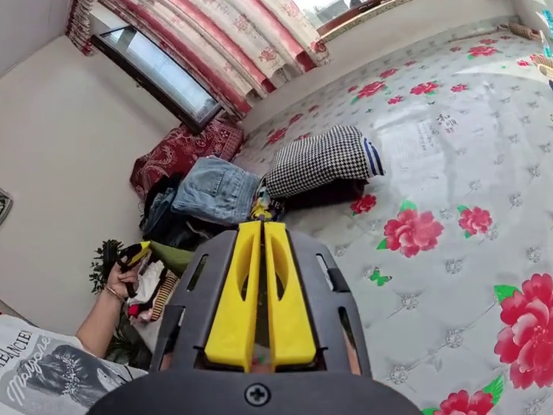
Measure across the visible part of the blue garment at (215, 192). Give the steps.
Physical span ≈ 30.0 cm
Edges: (207, 221), (225, 161)
Span in the image = sqrt((225 - 207)^2 + (221 - 161)^2) = 63 px
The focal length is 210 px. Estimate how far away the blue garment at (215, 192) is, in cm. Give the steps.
Distance = focal length * physical span / span in the image = 210 * 30.0 / 63 = 100.0 cm
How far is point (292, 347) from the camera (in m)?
0.06
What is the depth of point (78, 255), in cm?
159.9
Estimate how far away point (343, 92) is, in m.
1.26
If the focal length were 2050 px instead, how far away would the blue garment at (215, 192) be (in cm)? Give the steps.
Distance = focal length * physical span / span in the image = 2050 * 30.0 / 63 = 976.2 cm
